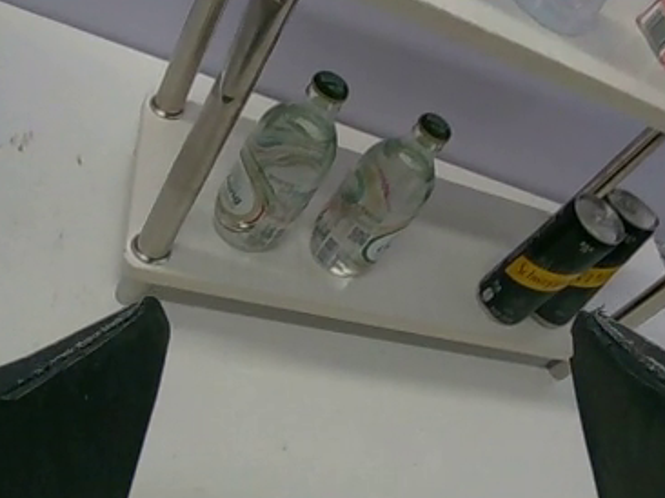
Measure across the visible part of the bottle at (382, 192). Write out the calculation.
True size ≈ 6.0 cm
Opposite edges: (354, 169), (413, 218)
Apparent size = √((413 − 354)² + (218 − 169)²) = 77 px
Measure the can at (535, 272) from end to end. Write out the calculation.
True size ≈ 14.9 cm
Opposite edges: (490, 313), (610, 207)
Apparent size = √((610 − 490)² + (313 − 207)²) = 160 px
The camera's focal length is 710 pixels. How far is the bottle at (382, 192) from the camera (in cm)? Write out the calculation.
Depth = focal length × true size / apparent size = 710 × 6.0 / 77 = 55.3 cm
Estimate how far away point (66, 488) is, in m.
0.106
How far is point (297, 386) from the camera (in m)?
0.611
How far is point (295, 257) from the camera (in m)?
0.608
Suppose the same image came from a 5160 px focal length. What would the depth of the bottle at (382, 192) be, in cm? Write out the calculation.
Depth = focal length × true size / apparent size = 5160 × 6.0 / 77 = 402.1 cm
